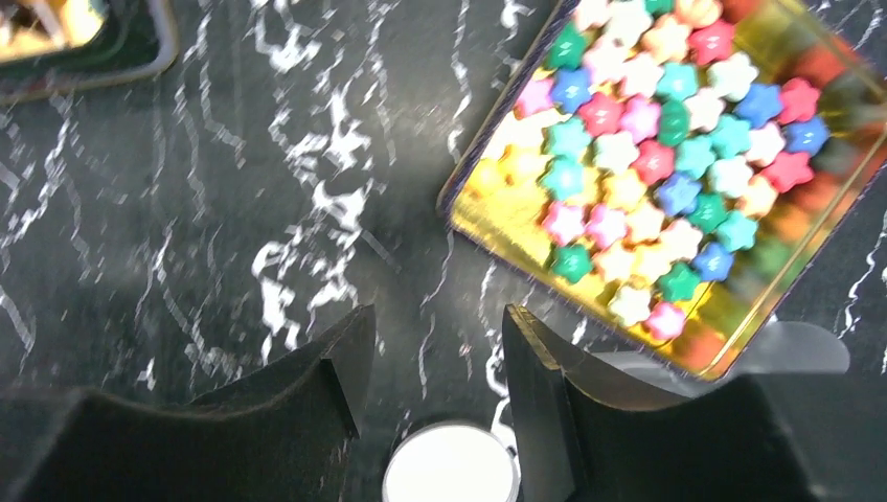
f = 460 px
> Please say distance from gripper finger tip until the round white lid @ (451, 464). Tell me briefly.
The distance from the fingertips to the round white lid @ (451, 464) is 177 millimetres.
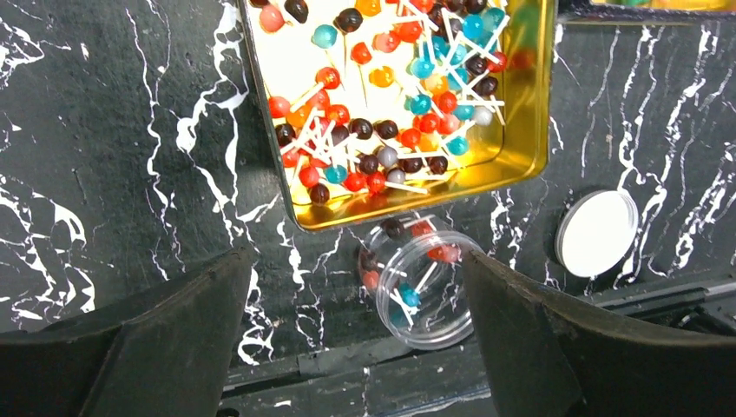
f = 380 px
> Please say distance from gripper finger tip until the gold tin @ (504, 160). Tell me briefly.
The distance from the fingertips to the gold tin @ (504, 160) is 175 millimetres.
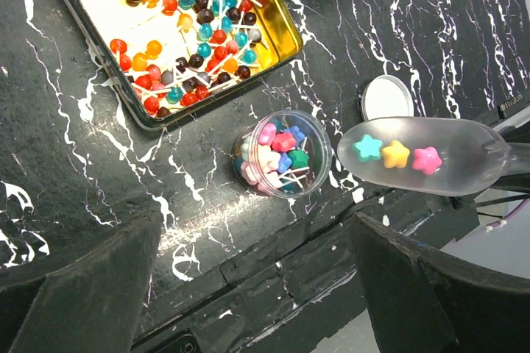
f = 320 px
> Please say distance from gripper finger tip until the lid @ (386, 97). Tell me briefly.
The distance from the fingertips to the lid @ (386, 97) is 347 millimetres.
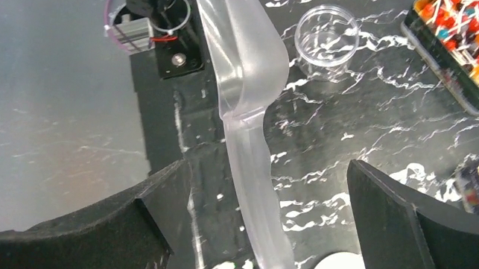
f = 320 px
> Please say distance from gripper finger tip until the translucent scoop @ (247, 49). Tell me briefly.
The distance from the fingertips to the translucent scoop @ (247, 49) is 66 millimetres.
